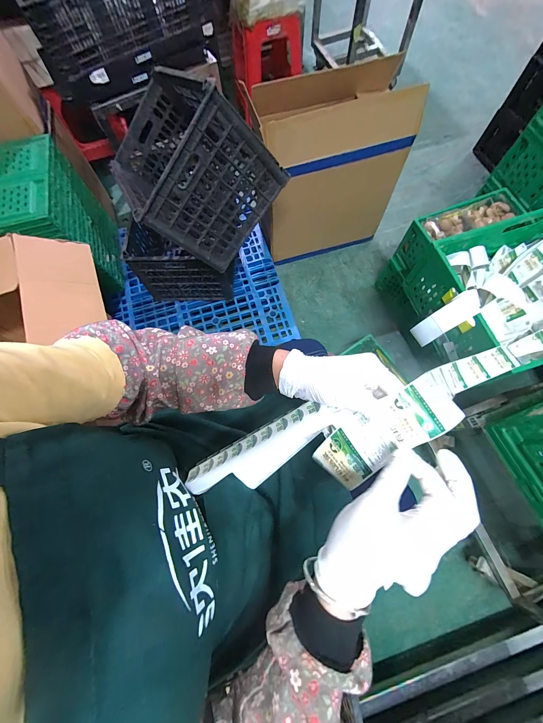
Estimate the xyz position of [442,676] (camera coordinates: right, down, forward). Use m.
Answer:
(0.531, 0.982, 0.859)

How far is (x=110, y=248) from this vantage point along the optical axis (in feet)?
4.213

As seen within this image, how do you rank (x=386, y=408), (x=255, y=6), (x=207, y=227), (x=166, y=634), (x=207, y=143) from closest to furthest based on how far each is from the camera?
(x=166, y=634) → (x=386, y=408) → (x=207, y=143) → (x=207, y=227) → (x=255, y=6)

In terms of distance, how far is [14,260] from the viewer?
0.725 meters

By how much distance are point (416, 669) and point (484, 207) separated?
1619 millimetres

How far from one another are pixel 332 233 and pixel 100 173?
1.400m

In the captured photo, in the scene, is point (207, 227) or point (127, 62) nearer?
point (207, 227)

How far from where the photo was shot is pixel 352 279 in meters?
1.444

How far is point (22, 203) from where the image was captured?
0.892 m

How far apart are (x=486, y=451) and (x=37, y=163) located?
2.031 m

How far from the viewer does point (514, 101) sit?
1.385 m

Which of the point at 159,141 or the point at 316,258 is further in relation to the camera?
the point at 316,258

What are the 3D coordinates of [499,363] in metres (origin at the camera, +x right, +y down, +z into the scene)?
(0.514, 0.005, 0.622)

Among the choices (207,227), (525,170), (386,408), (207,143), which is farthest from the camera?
(525,170)

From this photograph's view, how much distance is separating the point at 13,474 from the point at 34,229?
110.7cm

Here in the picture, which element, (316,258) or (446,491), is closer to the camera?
(446,491)

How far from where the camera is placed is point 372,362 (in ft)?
0.969

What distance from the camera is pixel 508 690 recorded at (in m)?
0.853

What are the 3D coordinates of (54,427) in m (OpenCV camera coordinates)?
(-0.171, 0.052, 0.218)

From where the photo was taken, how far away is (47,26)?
0.872m

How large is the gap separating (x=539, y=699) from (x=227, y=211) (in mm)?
1785

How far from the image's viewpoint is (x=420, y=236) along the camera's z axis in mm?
1066

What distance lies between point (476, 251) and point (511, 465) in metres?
0.592
